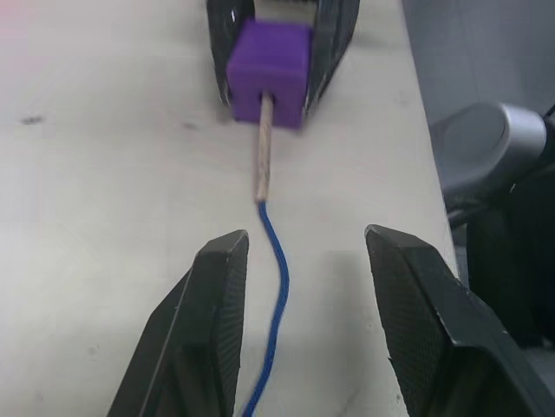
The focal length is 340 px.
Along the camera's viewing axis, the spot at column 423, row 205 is 14.4 centimetres out.
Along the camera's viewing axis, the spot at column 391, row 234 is 8.5 centimetres out.
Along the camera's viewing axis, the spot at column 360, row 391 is 10.5 centimetres out.
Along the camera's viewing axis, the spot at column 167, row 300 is 7.0 centimetres out.
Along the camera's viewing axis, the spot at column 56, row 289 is 11.5 centimetres out.
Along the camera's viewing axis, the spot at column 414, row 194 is 14.6 centimetres out.
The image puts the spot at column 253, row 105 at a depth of 14.6 centimetres.
